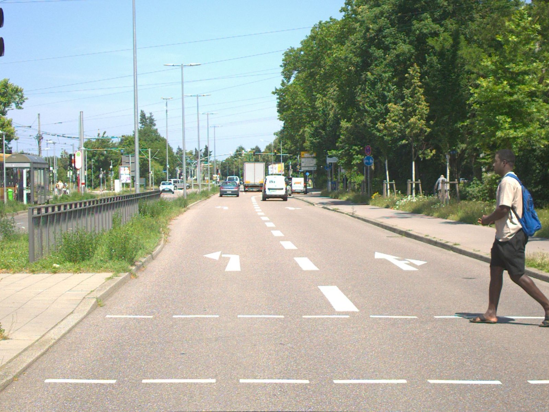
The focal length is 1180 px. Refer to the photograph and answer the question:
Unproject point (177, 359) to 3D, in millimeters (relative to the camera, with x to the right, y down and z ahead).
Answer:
(-814, 1285, 9903)

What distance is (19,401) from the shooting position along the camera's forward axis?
26.4ft

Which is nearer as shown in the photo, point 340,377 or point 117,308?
point 340,377

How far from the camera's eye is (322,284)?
16675mm

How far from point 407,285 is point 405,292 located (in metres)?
1.15

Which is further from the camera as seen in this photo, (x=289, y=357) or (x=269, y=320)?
(x=269, y=320)

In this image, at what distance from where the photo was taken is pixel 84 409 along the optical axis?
25.5 ft

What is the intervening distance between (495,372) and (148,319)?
14.8 ft

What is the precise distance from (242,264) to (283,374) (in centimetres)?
1133

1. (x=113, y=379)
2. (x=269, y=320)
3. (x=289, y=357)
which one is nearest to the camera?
(x=113, y=379)

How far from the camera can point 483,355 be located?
10.1 metres

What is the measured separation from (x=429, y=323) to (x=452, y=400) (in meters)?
4.13

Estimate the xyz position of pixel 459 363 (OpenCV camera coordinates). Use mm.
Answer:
(1530, 1291, 9745)

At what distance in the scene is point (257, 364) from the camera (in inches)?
379

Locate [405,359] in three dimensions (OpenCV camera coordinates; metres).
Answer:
(1.10, 1.28, 9.91)

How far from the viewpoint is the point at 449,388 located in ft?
28.2

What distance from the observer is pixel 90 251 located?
18216 mm

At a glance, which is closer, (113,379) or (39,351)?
(113,379)

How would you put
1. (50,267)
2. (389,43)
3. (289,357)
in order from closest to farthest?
(289,357) < (50,267) < (389,43)

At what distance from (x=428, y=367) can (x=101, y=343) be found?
9.92 feet

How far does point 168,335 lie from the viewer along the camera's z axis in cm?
1109

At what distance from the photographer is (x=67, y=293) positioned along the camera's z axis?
46.6ft

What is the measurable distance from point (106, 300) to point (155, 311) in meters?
0.68
